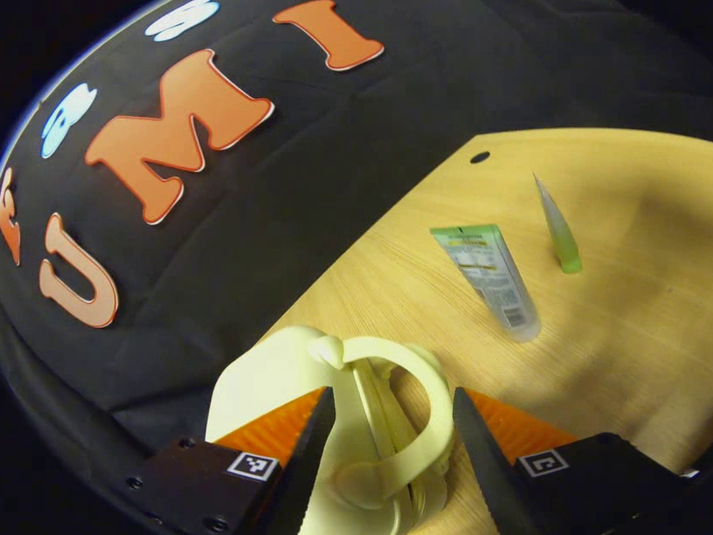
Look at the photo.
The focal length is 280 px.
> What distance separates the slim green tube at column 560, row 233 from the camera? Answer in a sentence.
In this image, the depth of the slim green tube at column 560, row 233 is roughly 0.191 meters.
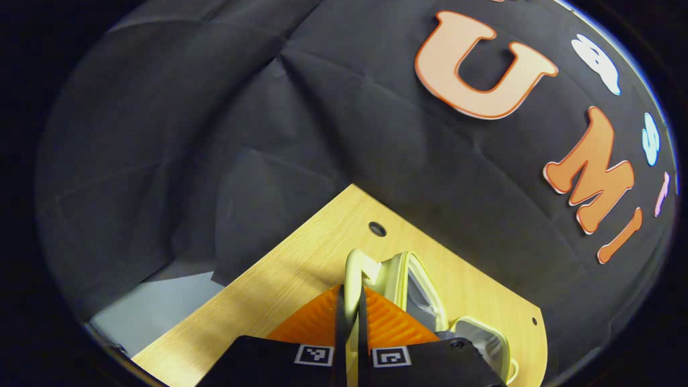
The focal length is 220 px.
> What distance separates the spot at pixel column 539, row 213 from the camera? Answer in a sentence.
In this image, the depth of the spot at pixel column 539, row 213 is roughly 0.419 meters.
